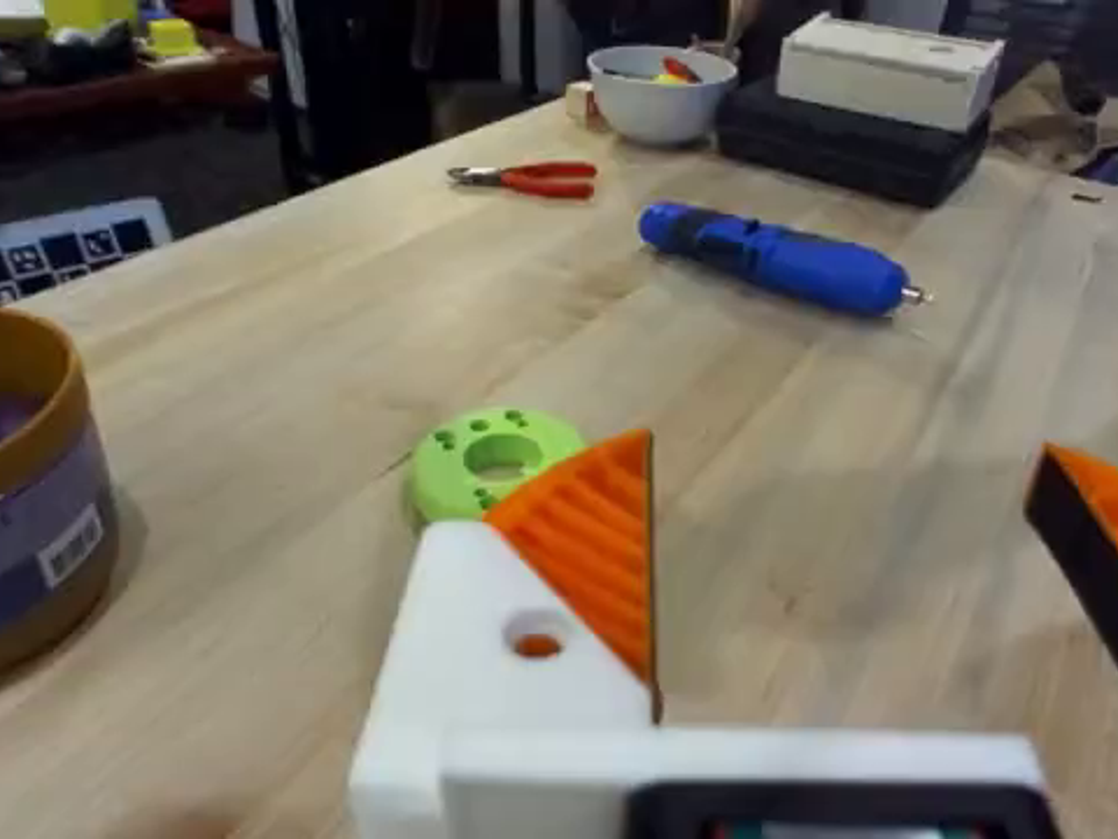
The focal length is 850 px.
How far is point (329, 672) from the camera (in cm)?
33.9
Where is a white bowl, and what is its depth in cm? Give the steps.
Location: (657, 113)
Endpoints: (595, 95), (723, 95)
Size in the image = 723 - 595 = 128 px
Actual size: about 12.7 cm
Distance from the camera = focal length * actual size / size in the image = 850 * 12.7 / 128 = 84.3 cm
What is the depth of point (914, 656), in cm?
36.2
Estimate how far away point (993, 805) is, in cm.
10.5
